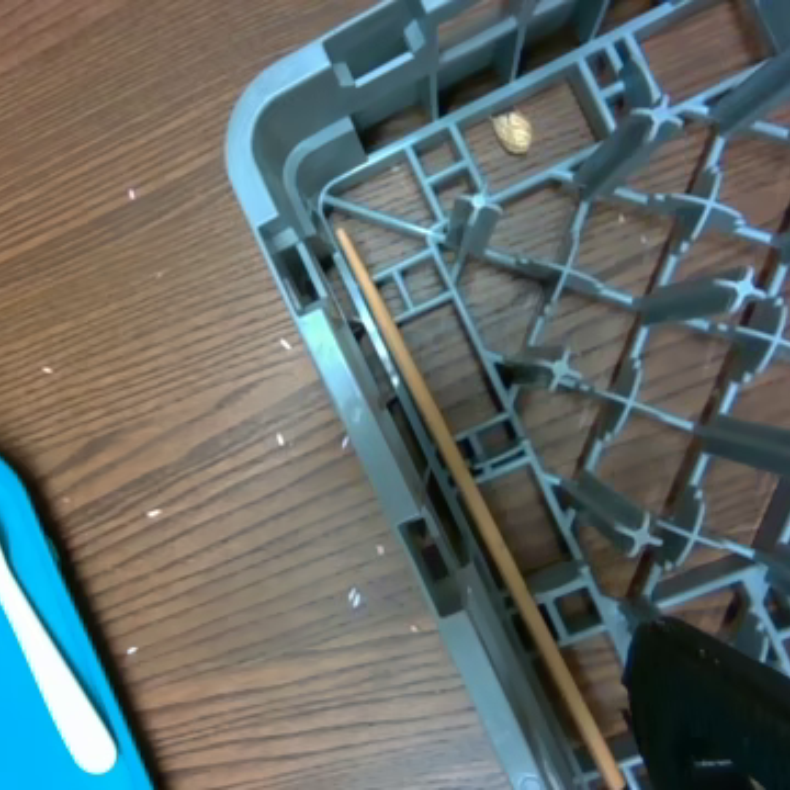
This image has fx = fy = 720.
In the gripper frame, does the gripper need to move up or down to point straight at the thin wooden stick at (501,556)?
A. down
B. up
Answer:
A
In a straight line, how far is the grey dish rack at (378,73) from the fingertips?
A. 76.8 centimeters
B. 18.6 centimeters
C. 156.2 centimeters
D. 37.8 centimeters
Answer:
B
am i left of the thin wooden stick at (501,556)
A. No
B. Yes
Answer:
B
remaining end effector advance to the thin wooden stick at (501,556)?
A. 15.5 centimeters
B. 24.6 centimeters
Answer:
A
